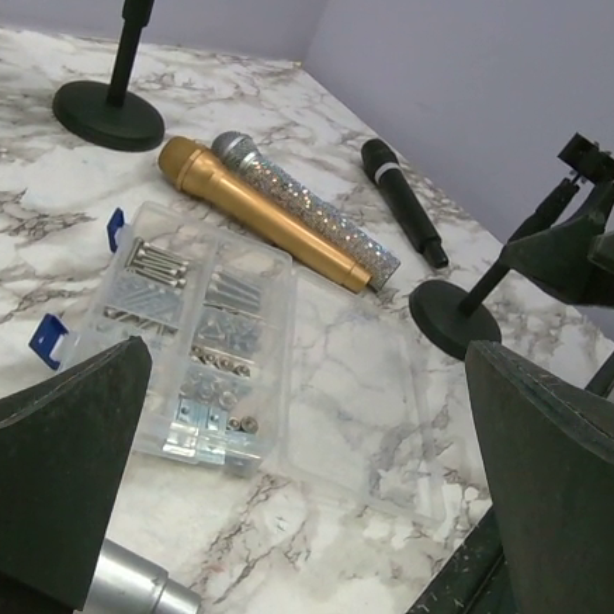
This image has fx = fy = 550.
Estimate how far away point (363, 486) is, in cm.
38.8
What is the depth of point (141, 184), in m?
0.521
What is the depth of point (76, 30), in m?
0.690
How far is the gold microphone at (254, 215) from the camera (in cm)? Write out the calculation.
Actual size ≈ 22.6 cm
Edges: (165, 148), (354, 291)
Size in pixels = √((354 - 165)² + (291 - 148)²) = 237 px
Distance from the camera = focal length × actual size / size in pixels = 550 × 22.6 / 237 = 52.4 cm
